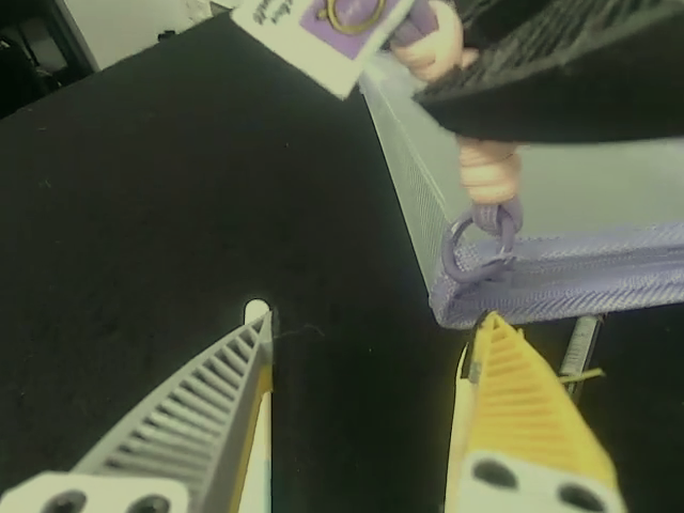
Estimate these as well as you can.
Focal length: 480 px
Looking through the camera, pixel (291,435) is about 20.4 centimetres away.
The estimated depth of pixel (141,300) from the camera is 26.8 centimetres.
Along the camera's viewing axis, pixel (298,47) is 9.5 centimetres out.
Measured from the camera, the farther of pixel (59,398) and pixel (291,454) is pixel (59,398).
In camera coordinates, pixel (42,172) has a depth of 36.7 centimetres.
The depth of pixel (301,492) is 18.7 centimetres.
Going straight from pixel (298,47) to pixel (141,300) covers 21.0 centimetres.
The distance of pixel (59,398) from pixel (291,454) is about 12.2 centimetres.
